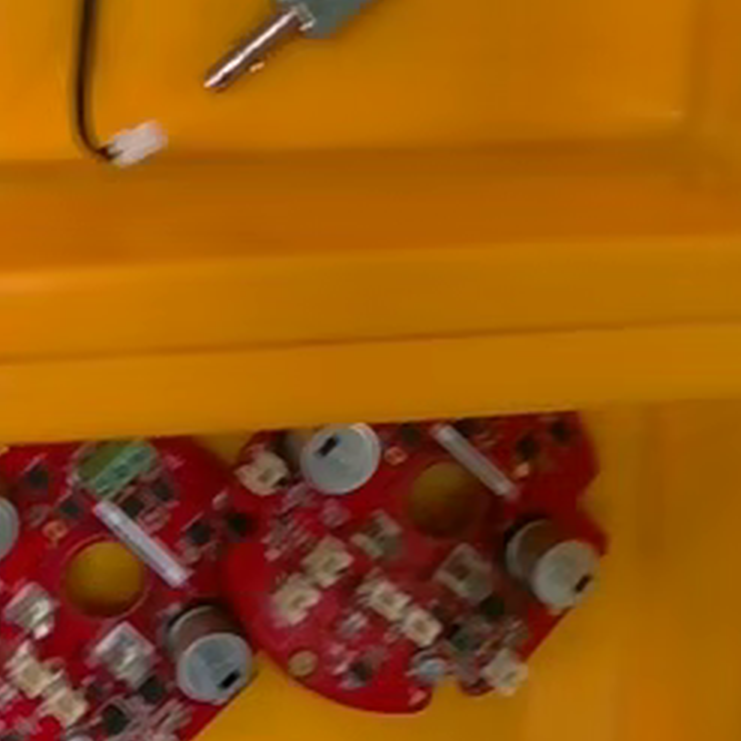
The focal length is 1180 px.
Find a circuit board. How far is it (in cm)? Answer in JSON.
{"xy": [358, 592], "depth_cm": 27.1}
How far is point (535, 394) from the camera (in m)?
0.205
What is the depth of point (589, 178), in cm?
23.8
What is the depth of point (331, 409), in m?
0.202
